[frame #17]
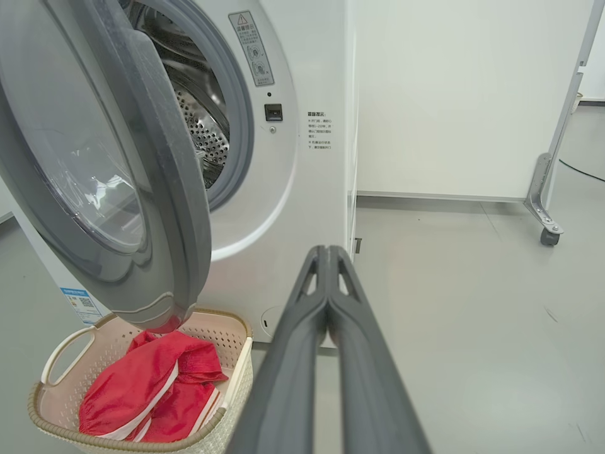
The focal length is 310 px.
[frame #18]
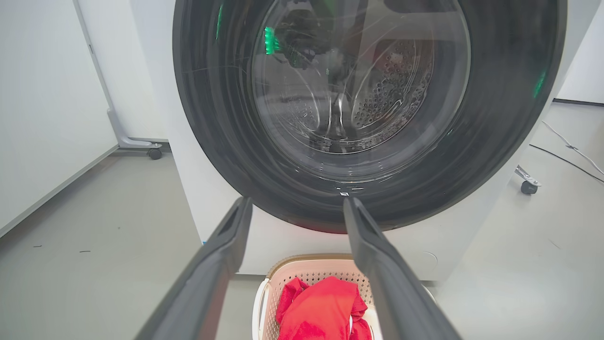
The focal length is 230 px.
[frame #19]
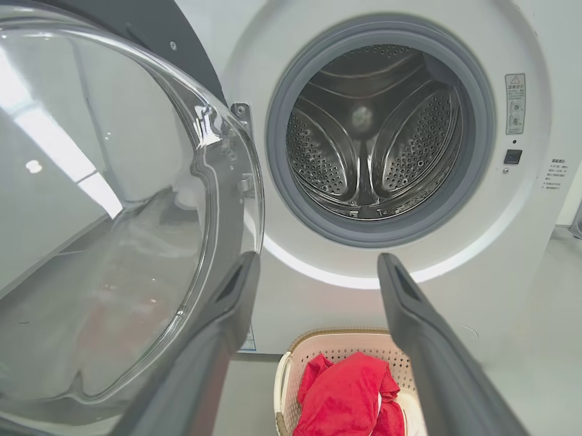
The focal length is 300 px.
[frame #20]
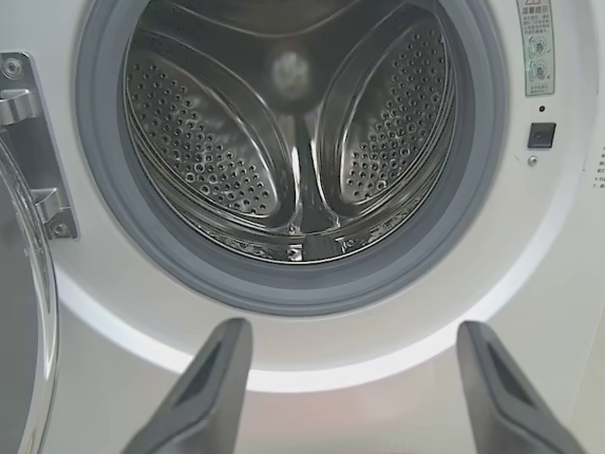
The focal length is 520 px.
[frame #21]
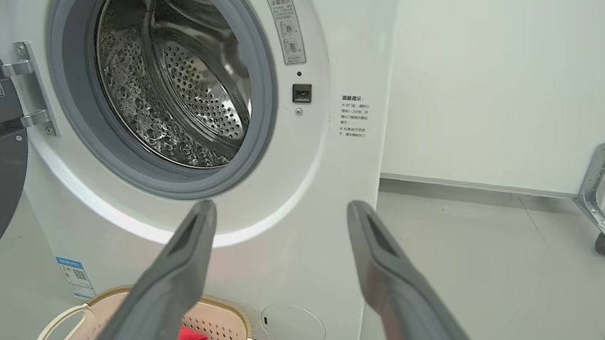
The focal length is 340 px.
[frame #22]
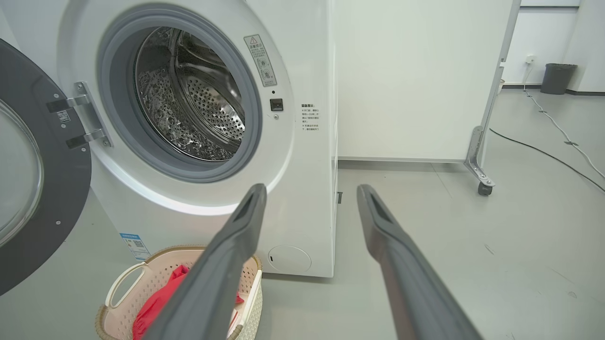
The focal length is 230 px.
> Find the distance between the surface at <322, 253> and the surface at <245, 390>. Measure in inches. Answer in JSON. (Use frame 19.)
{"result_in": 12.1}
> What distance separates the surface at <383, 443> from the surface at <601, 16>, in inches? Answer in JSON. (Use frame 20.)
{"result_in": 16.7}
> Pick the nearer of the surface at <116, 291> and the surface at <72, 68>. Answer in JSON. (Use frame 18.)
{"result": "surface at <116, 291>"}
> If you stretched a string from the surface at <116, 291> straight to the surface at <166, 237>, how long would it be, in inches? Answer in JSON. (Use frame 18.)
{"result_in": 6.3}
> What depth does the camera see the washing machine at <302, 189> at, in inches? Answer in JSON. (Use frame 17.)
{"result_in": 16.4}
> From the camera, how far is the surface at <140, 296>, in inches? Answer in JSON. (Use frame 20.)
{"result_in": 17.7}
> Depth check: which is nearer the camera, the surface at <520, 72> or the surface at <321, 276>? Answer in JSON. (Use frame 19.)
{"result": "surface at <520, 72>"}
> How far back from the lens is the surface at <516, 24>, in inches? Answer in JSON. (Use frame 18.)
{"result_in": 9.9}
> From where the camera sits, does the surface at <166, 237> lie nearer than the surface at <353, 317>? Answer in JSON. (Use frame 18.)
{"result": false}
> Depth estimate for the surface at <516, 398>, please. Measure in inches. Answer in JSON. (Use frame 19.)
{"result_in": 21.2}
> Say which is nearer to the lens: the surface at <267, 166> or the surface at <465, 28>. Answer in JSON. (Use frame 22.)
{"result": "surface at <267, 166>"}
